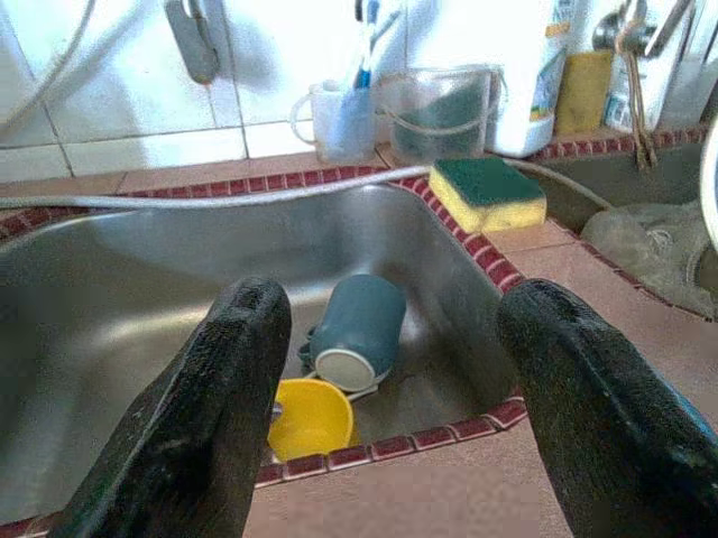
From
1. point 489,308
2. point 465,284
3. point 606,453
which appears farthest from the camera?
point 465,284

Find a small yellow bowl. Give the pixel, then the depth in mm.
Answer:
(310, 417), 363 mm

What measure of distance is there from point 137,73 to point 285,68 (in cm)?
14.8

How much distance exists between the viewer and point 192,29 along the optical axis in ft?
1.26

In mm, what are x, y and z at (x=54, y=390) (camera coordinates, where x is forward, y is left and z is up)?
(415, 284, -116)

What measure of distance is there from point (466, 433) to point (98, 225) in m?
0.40

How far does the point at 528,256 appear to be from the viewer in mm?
332

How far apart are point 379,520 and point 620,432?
140mm

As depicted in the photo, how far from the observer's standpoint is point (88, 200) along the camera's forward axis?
1.402ft

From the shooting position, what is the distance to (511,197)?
35.9 centimetres

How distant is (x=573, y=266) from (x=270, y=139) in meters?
0.35

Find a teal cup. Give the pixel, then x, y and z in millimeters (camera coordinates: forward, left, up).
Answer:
(360, 333), at (405, 1, -61)

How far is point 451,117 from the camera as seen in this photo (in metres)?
0.43

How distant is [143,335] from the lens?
481mm

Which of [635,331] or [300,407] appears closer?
[635,331]

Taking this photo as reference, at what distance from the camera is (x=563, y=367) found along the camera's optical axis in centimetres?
7.7

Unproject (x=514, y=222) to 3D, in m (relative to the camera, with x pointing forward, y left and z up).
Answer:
(0.363, -0.123, 0.035)

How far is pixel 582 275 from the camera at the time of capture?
1.013 ft

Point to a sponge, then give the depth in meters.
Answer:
(487, 189), 0.369 meters

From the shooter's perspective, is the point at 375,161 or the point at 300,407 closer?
the point at 300,407
